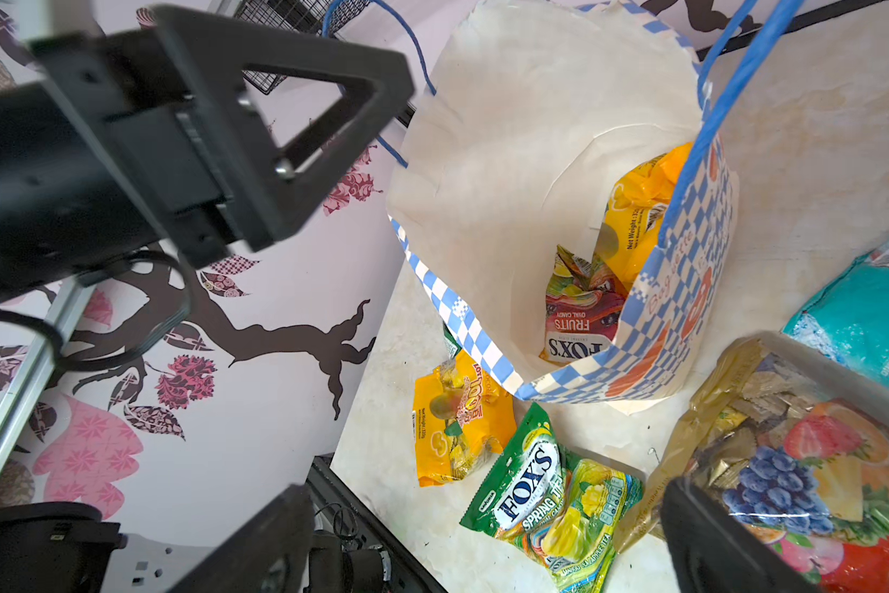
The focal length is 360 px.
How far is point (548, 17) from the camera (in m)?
0.316
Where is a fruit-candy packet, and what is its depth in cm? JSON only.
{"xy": [463, 420], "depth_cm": 44.8}
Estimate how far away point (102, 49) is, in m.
0.103
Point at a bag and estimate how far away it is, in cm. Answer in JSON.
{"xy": [567, 92], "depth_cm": 39.3}
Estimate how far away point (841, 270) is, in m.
0.317
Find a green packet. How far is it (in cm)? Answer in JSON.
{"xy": [553, 501], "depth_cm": 37.9}
